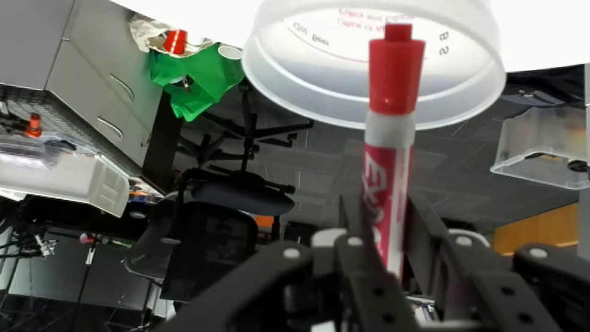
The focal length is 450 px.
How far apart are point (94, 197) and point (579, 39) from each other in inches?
65.08

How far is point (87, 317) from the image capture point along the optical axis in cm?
438.2

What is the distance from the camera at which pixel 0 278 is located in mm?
4031

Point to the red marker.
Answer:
(388, 153)

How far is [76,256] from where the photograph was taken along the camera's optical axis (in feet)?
14.481

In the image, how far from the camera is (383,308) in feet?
0.300

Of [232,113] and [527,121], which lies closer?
[527,121]

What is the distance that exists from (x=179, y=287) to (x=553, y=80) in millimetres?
2151

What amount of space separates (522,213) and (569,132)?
2.278 m

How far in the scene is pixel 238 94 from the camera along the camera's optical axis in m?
2.311

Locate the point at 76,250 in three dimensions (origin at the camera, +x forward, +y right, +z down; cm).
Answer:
(442.6, -215.5, 84.1)

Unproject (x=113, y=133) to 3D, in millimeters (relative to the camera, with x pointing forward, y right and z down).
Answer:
(1597, -646, -114)

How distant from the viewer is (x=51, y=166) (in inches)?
62.00

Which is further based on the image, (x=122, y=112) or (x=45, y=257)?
(x=45, y=257)

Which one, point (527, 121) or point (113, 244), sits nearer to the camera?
point (527, 121)

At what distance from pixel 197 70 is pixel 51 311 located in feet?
11.989

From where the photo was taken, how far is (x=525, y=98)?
1.494 meters

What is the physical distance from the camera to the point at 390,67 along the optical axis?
0.140 metres
